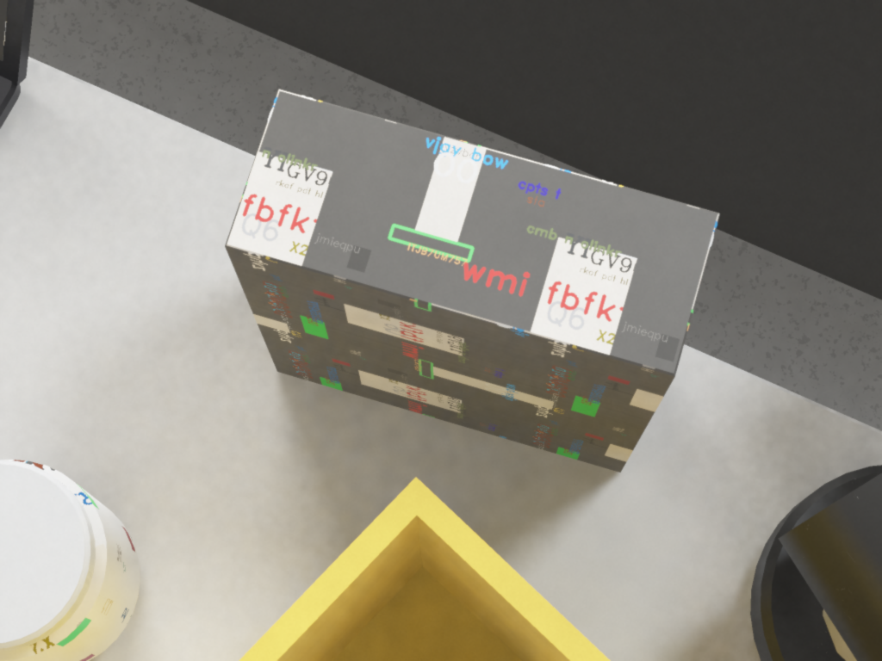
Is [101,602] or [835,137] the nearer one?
[101,602]

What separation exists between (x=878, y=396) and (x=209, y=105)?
611 millimetres

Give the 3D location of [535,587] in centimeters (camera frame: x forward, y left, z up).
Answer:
(82.6, -4.3, -11.7)

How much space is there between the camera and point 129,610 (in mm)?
809

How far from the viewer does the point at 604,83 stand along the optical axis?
1334mm

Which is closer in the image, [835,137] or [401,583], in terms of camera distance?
[401,583]

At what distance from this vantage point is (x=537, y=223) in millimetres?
650

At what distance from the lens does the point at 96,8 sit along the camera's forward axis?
1.57 meters

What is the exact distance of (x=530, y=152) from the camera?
5.033ft

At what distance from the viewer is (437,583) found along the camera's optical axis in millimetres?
824

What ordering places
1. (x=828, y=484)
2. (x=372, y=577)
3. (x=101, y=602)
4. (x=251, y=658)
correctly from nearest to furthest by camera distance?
(x=251, y=658)
(x=372, y=577)
(x=101, y=602)
(x=828, y=484)

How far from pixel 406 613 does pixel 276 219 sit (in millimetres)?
243

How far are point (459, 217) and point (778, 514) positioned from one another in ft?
0.88

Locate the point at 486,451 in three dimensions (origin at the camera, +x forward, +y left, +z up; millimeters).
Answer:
(842, -21, -56)

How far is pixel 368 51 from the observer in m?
1.49

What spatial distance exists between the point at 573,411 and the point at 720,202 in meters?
0.75

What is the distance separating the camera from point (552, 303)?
25.30 inches

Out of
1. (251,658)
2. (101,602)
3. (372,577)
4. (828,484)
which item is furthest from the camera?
(828,484)

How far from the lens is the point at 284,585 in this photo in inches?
32.56

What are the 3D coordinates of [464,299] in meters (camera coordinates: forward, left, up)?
(0.643, -0.008, 0.011)

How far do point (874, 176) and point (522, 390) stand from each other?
62.5cm

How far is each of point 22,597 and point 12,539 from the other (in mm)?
24
